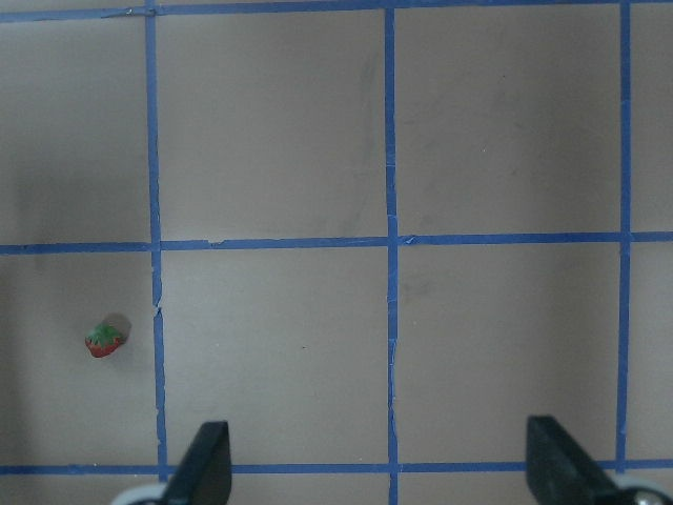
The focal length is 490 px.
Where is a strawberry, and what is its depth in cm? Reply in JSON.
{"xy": [103, 341], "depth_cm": 48.3}
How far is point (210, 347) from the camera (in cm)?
51.0
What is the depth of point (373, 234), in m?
0.501
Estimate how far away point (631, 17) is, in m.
0.484
